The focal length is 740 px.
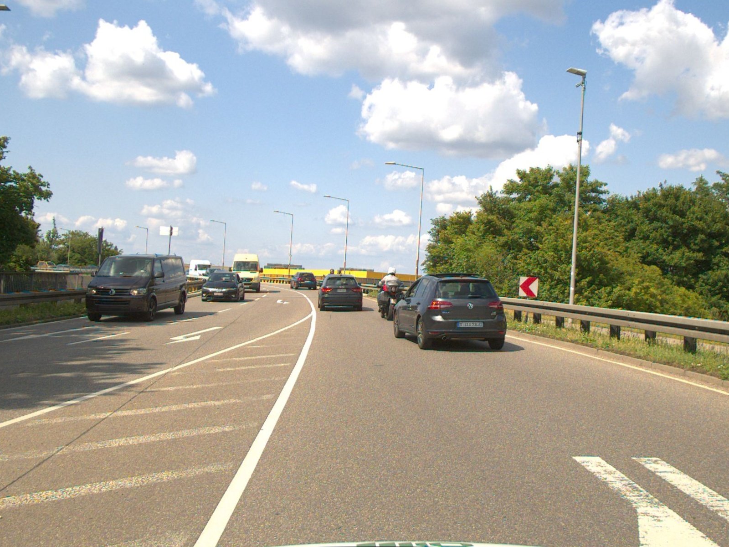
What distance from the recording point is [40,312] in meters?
21.8

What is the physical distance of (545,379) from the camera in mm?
10740

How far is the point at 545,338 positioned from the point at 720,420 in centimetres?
885

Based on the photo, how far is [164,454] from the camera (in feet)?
20.3

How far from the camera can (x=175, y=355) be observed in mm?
13403

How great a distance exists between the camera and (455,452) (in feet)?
20.6

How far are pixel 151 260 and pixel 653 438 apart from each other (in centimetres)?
1888

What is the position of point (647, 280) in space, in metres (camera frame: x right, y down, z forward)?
(14.05, 0.34, 36.34)

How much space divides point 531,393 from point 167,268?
55.0 feet

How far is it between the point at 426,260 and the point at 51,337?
1416 inches

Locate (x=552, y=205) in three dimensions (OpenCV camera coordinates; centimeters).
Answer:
(1166, -398, 4537)

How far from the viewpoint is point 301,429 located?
23.5 ft

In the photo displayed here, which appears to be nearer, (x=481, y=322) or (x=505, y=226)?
(x=481, y=322)

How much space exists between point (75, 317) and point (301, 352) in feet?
40.2

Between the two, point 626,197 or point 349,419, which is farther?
point 626,197

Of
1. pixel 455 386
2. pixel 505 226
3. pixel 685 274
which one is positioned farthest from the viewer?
pixel 505 226

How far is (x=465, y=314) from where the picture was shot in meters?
13.8

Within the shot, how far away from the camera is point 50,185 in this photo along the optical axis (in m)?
28.0

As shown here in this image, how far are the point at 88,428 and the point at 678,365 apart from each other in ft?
29.4

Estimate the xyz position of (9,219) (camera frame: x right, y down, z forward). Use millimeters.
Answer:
(-12846, -1873, 26815)

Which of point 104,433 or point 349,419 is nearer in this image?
point 104,433

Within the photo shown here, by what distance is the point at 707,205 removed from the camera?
4466 cm

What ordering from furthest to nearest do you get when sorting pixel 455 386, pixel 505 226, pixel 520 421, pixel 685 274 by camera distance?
pixel 505 226 > pixel 685 274 > pixel 455 386 > pixel 520 421
